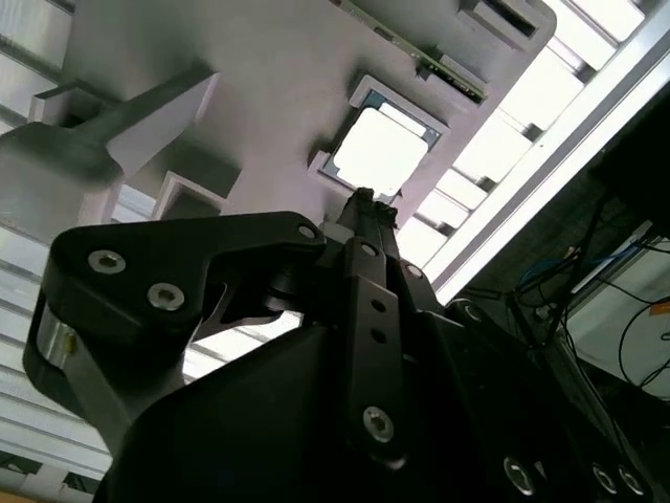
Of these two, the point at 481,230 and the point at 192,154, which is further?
the point at 481,230

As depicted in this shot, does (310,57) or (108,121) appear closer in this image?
(108,121)

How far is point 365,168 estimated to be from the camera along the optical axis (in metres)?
0.24

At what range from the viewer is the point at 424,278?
130 millimetres

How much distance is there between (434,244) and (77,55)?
24.4cm

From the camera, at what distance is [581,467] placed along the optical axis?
0.251ft

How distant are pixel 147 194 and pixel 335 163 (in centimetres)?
12.9

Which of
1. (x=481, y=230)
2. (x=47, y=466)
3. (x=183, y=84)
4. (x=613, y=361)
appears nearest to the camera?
(x=183, y=84)

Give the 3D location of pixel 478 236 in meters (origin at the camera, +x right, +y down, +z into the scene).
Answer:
(0.101, -0.009, 0.288)

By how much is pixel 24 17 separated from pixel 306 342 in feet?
0.83

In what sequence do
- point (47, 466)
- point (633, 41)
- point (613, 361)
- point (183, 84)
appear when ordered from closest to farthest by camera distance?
1. point (183, 84)
2. point (633, 41)
3. point (47, 466)
4. point (613, 361)

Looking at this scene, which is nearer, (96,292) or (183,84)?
(96,292)

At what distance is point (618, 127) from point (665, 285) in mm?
1190

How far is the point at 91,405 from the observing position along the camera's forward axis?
0.07 metres

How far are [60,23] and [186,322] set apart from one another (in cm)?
23.5

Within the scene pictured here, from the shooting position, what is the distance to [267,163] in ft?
0.83

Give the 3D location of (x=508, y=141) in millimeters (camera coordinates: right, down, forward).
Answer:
(106, -65, 251)

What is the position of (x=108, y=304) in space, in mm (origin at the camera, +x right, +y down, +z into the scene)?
(-37, 9, 68)

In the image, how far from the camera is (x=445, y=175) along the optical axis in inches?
10.36

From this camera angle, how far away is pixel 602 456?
0.269ft

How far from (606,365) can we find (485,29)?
1471mm

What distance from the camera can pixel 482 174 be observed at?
263 millimetres

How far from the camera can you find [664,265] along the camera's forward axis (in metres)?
1.11
